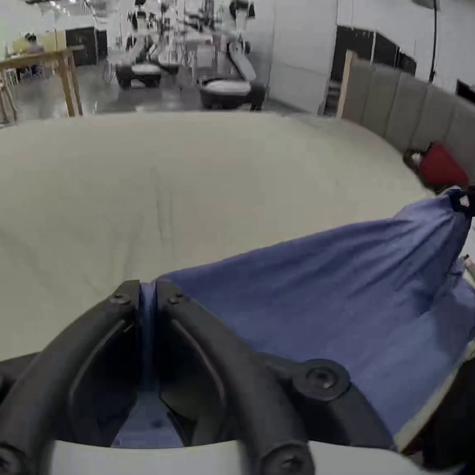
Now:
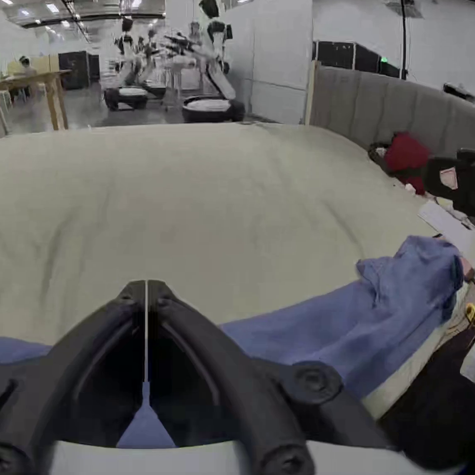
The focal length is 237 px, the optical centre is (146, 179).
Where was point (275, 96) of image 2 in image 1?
[294, 79]
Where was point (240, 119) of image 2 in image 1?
[260, 103]
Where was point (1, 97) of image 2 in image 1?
[7, 75]
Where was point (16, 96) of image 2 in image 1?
[22, 74]
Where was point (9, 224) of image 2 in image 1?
[49, 256]
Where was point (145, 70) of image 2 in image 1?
[158, 46]
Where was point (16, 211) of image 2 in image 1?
[54, 236]
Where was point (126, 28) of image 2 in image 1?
[139, 4]
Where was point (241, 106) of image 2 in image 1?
[261, 89]
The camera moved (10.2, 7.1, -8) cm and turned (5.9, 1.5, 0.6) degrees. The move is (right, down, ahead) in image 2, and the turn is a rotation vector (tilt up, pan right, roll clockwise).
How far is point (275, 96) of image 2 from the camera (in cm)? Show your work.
Match in image 1: (294, 79)
Lens distortion: too large to triangulate
Depth ~ 270.0 cm
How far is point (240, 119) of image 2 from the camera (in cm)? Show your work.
Match in image 1: (260, 103)
Lens distortion: too large to triangulate
Depth ~ 247.4 cm
